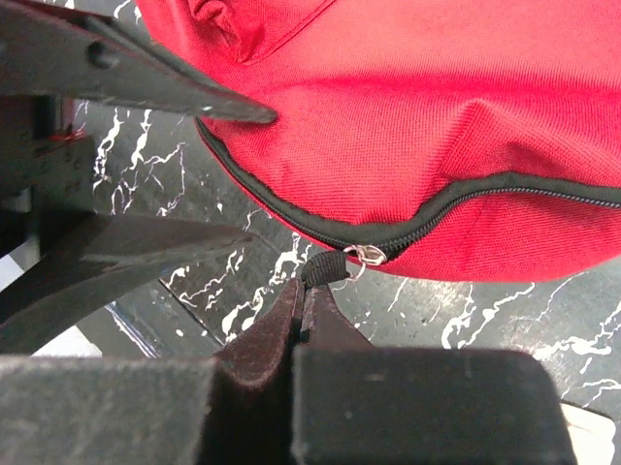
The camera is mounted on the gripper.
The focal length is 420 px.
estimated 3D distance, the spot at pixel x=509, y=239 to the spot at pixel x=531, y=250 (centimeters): 1.1
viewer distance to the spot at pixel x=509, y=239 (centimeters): 15.4
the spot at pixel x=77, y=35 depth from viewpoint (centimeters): 12.3
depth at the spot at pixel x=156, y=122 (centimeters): 36.5
